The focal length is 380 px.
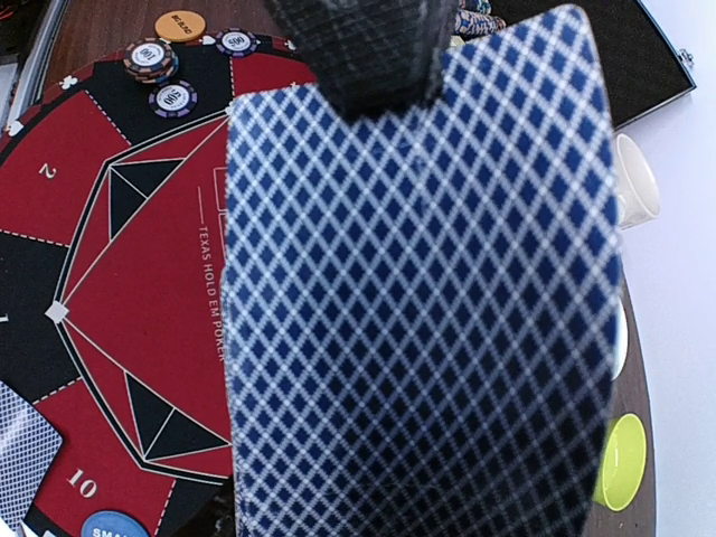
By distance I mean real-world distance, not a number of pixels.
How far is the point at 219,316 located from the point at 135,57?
211 mm

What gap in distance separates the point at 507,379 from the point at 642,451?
0.479 meters

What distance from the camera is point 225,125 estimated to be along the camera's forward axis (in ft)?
0.903

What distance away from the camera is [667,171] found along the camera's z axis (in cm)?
41.8

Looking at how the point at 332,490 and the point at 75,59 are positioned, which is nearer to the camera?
the point at 332,490

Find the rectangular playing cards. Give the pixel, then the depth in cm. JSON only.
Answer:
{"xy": [424, 291], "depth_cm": 5.4}

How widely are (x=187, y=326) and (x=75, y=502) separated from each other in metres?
0.147

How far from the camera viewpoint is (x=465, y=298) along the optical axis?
5.1 centimetres

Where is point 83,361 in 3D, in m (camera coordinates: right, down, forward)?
(-0.176, 0.061, 0.190)

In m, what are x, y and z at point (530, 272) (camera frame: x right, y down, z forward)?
(0.021, 0.001, 0.045)

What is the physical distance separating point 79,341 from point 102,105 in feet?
0.595

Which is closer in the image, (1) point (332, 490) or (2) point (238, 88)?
(1) point (332, 490)

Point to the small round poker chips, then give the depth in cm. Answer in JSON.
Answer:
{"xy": [149, 56], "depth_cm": 23.2}

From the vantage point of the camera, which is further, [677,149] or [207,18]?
[677,149]

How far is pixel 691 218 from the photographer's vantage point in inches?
15.48

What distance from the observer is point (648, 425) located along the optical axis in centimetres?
43.9

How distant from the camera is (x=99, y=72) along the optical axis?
236 mm

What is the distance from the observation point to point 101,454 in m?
0.178

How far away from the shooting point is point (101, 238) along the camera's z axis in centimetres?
21.4
